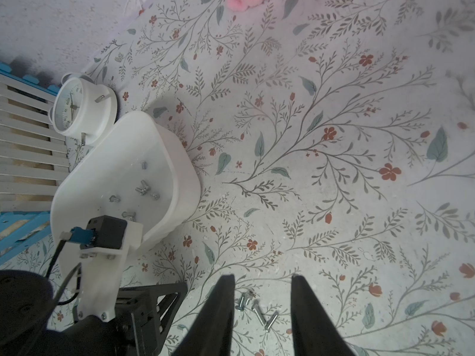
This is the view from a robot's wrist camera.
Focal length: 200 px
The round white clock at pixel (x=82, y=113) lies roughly 42 centimeters from the fingertips.
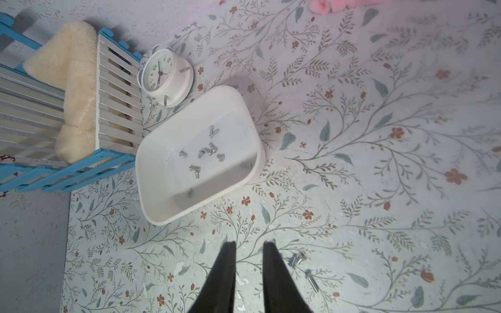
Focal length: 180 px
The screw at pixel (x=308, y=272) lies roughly 22 centimeters from the fingertips.
